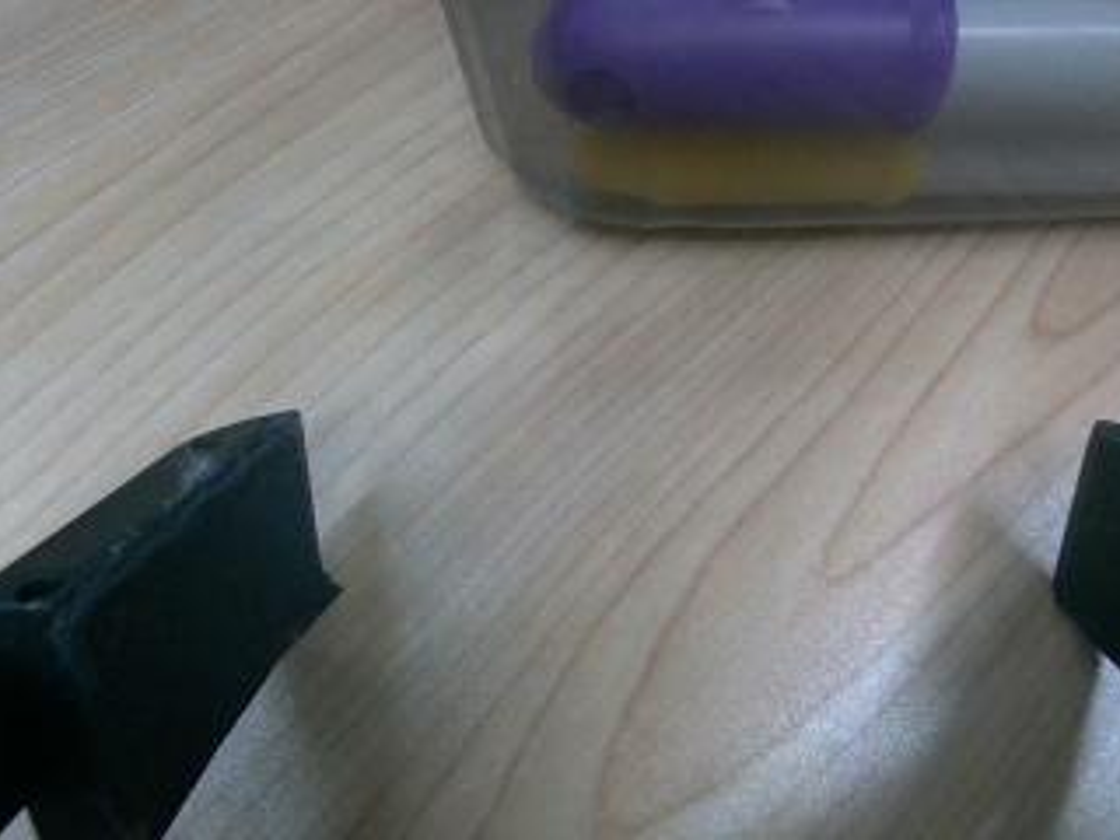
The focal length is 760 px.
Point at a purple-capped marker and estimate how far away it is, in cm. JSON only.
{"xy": [761, 64], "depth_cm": 8.7}
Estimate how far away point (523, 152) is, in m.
0.116
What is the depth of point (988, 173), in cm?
10.8
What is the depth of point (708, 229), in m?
0.121
